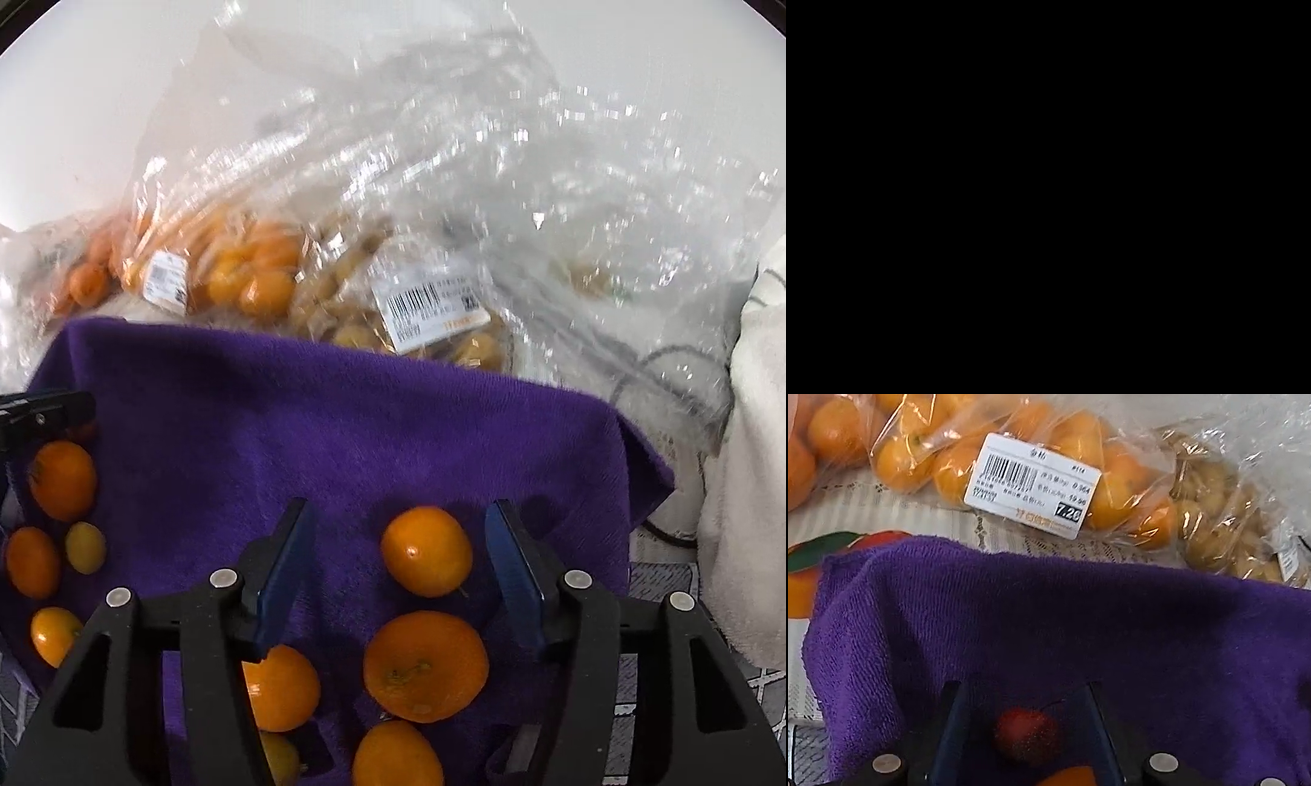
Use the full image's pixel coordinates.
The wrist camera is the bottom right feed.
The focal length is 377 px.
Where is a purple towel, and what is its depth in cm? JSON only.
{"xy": [1122, 625], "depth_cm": 15.3}
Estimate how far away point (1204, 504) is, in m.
0.201
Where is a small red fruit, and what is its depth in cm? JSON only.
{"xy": [1028, 735], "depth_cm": 12.0}
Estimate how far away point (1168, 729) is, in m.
0.152
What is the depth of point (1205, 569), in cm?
20.5
